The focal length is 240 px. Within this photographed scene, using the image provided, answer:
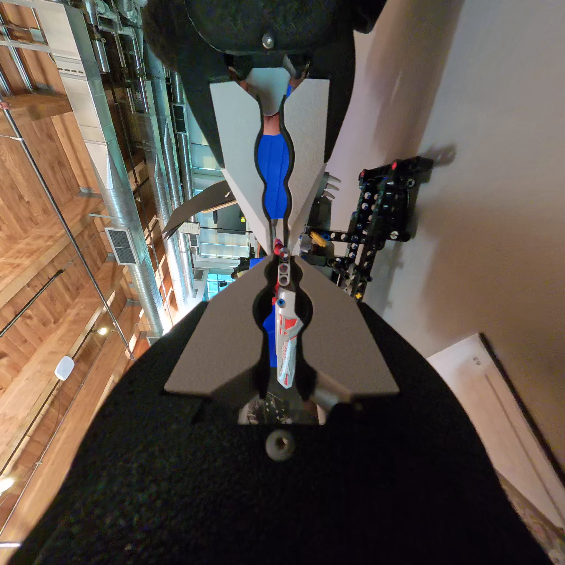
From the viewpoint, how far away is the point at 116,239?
3.627 meters

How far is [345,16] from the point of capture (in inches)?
4.65

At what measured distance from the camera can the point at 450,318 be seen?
128 millimetres

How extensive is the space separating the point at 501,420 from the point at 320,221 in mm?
149

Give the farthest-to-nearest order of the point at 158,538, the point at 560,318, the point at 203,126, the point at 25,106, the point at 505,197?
1. the point at 25,106
2. the point at 203,126
3. the point at 505,197
4. the point at 560,318
5. the point at 158,538

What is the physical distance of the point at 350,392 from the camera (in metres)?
0.064

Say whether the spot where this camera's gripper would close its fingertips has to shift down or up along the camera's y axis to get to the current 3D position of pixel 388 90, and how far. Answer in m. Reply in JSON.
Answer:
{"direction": "up", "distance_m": 0.149}

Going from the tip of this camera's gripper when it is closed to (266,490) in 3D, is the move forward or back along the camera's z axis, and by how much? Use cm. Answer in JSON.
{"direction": "back", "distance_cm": 10.9}

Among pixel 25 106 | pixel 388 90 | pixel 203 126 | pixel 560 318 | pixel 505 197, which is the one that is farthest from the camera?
pixel 25 106

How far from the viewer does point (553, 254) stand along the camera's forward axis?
0.086 m

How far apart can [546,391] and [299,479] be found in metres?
0.102

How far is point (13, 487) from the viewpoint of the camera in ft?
9.457

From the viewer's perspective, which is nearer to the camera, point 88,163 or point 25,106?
point 25,106

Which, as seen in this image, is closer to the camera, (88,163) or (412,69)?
(412,69)

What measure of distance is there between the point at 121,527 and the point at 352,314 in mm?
79

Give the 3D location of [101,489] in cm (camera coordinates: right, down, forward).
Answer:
(-3.4, 3.8, 4.4)

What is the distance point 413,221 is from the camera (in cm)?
16.2

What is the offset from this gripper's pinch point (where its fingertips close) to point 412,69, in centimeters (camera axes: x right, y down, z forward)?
(9.3, -13.8, 1.8)

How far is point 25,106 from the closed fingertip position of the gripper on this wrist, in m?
3.807

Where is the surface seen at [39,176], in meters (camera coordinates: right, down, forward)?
(-2.368, -1.036, 2.308)

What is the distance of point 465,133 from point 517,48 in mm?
32

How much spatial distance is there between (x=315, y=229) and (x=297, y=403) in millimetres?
266

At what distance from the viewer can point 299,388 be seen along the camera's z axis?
0.078m

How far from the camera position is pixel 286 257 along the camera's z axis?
14.5 cm

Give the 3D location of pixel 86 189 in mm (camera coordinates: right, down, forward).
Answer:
(-3114, -1479, 3764)

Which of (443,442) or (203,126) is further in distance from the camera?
(203,126)

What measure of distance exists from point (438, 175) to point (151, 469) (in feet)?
0.600
